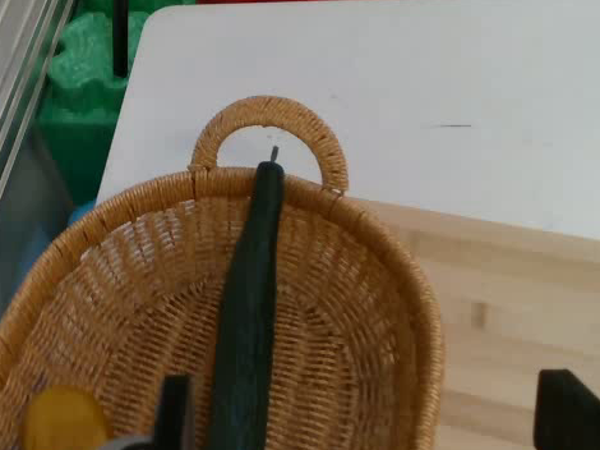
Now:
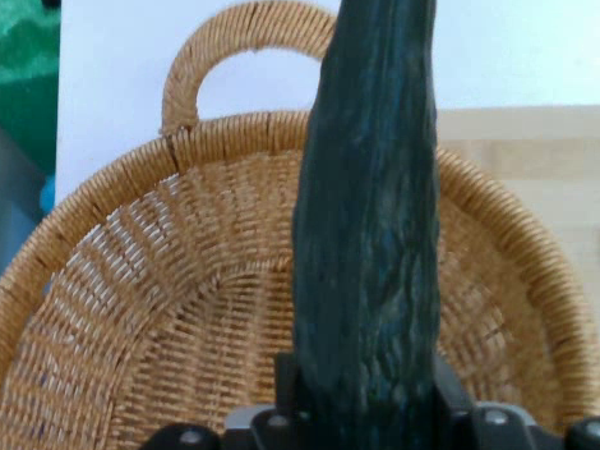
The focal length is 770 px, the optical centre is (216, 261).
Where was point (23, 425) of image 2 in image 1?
[44, 347]
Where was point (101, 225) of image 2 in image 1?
[131, 223]
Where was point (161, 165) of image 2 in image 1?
[184, 190]
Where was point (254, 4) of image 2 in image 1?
[269, 98]
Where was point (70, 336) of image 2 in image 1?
[90, 298]
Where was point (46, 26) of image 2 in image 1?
[112, 88]
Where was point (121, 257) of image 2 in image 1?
[139, 251]
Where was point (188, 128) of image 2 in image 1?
[208, 169]
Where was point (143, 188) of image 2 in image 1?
[167, 204]
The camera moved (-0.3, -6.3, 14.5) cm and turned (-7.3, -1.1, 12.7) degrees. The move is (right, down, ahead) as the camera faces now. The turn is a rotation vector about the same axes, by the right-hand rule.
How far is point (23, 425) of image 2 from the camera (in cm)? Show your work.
Match in image 1: (44, 347)
Lens distortion: small
Without the rotation = (44, 347) rotated by (7.3, 1.1, -12.7) degrees = (73, 283)
Shift in y = 283 − 425 = -142 px
Pixels from centre = 283 − 261 = 22 px
Depth = (focal length × move down − pixels from centre × move ahead) / shift = (770 × (-6.3) − 22 × 14.5) / (-142) = (-4851 − 319) / (-142) = -5170 / (-142) = 36.4 cm
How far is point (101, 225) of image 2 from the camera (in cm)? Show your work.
Match in image 1: (131, 223)
Lens distortion: small
Without the rotation = (131, 223) rotated by (7.3, 1.1, -12.7) degrees = (128, 143)
Shift in y = 143 − 225 = -82 px
Pixels from centre = 143 − 261 = -118 px
Depth = (focal length × move down − pixels from centre × move ahead) / shift = (770 × (-6.3) − (-118) × 14.5) / (-82) = (-4851 − (-1711)) / (-82) = -3140 / (-82) = 38.3 cm
